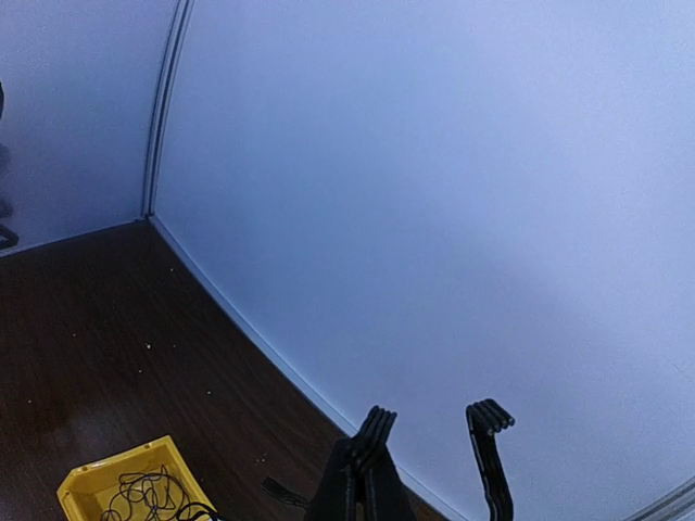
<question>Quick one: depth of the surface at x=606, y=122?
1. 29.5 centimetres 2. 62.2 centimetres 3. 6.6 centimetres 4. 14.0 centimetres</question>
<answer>1</answer>
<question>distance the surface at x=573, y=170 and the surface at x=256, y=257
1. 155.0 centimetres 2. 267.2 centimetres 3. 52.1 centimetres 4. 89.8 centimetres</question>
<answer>3</answer>
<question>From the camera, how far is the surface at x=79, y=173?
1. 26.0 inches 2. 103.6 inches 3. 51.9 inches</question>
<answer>1</answer>
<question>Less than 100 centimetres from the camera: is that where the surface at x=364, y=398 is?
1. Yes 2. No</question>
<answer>1</answer>
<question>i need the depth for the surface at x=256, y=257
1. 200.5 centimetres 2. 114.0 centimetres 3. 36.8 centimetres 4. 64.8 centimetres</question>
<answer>4</answer>
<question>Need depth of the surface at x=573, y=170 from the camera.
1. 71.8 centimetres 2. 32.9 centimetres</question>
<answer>2</answer>
